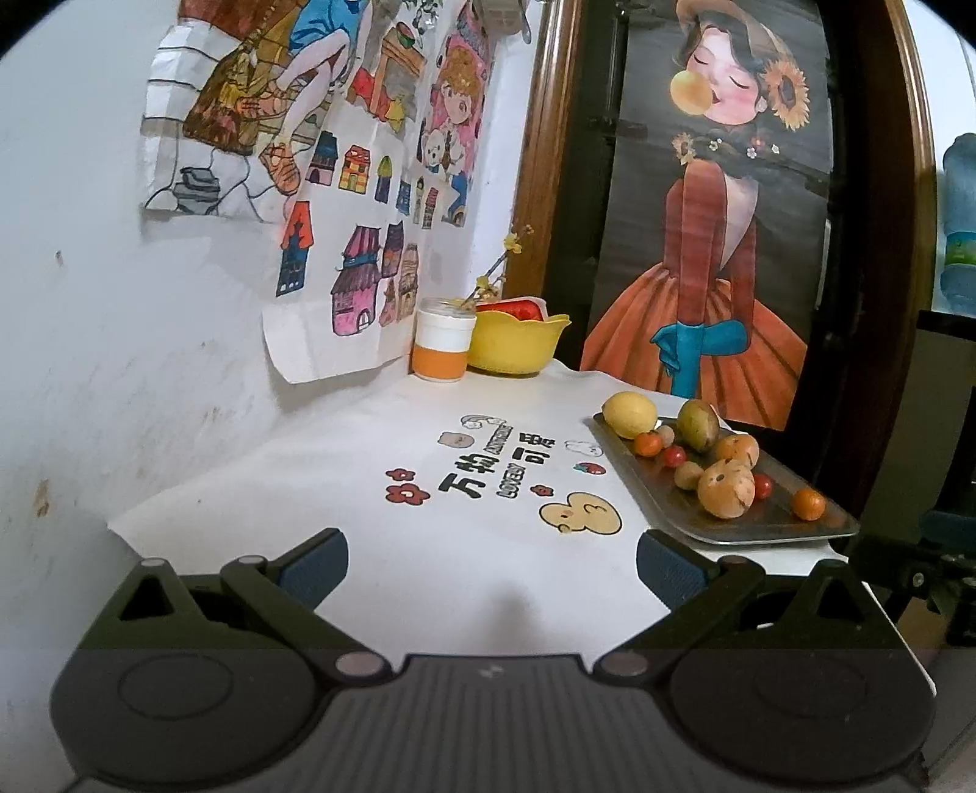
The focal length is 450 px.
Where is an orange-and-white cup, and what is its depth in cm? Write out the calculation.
Pixel: (442, 340)
Opposite edges: (414, 336), (469, 345)
Apparent size = √((469 − 414)² + (345 − 336)²) = 56 px
Physical size ≈ 7.7 cm
Depth = focal length × physical size ÷ apparent size = 450 × 7.7 ÷ 56 = 61.9 cm
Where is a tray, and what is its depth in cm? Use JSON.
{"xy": [767, 524], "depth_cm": 32.6}
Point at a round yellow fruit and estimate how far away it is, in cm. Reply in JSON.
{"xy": [628, 414], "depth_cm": 48.5}
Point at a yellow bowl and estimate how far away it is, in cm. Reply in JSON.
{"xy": [506, 345], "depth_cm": 67.1}
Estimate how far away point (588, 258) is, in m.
1.00
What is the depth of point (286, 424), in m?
0.37
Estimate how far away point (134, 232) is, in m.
0.17
